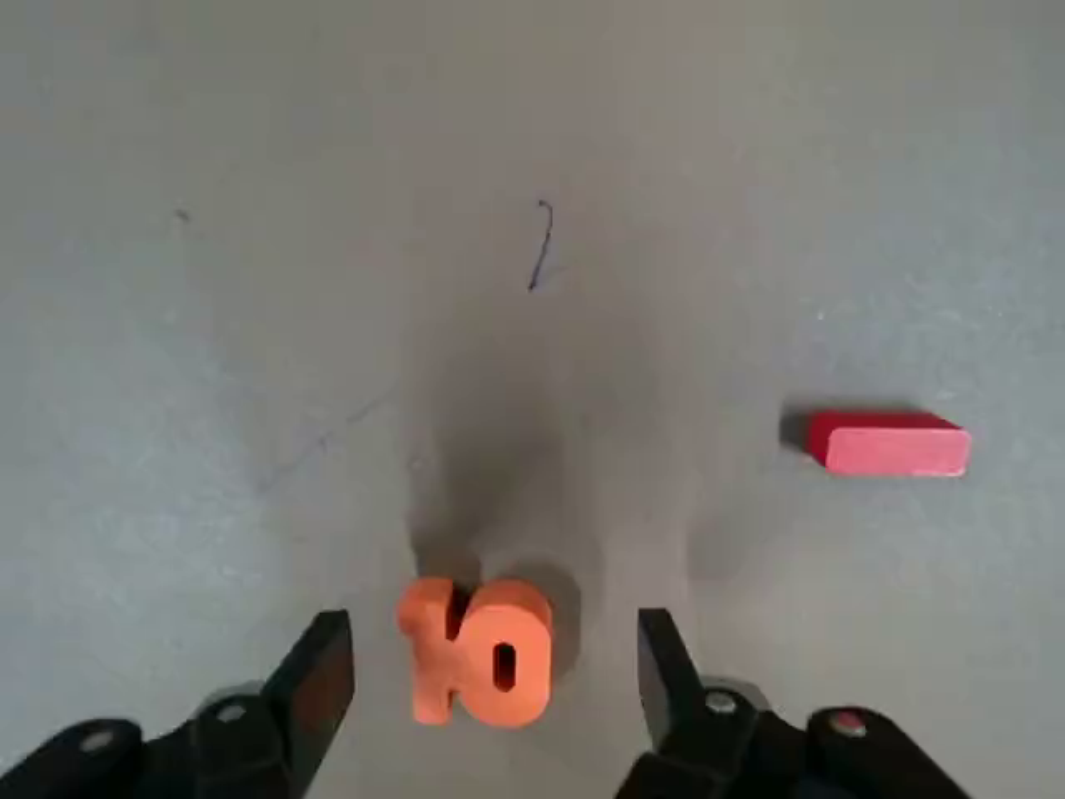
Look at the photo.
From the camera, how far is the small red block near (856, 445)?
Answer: 146 mm
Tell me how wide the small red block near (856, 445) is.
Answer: 15 mm
